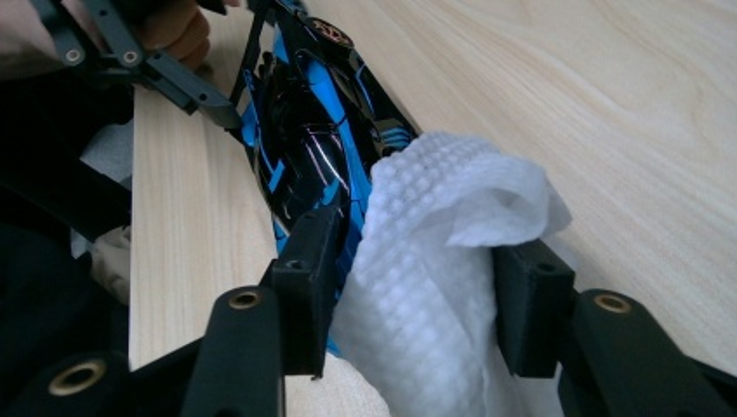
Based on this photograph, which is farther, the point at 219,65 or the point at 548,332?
the point at 219,65

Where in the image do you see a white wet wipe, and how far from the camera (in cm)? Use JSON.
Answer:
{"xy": [435, 261], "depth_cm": 8.0}

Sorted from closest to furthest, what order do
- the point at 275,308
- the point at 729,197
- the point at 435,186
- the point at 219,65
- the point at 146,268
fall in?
1. the point at 275,308
2. the point at 435,186
3. the point at 729,197
4. the point at 146,268
5. the point at 219,65

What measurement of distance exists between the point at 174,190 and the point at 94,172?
33.1cm

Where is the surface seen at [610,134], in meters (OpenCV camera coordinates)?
(0.092, -0.028, 0.142)

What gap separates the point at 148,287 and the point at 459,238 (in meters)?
0.162

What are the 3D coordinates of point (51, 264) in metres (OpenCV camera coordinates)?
(-0.234, 0.042, 0.277)

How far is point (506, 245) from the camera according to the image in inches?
3.07

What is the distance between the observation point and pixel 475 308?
0.078 meters

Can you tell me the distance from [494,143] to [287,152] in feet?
0.277

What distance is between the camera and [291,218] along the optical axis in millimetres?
136

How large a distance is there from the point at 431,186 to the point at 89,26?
0.185 m

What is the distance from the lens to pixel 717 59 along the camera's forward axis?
5.63 inches

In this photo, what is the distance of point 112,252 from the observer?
338 mm

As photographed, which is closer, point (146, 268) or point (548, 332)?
point (548, 332)

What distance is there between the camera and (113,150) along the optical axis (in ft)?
5.163

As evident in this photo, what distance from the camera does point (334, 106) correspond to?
0.449 feet

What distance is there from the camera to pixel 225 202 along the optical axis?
0.634 ft
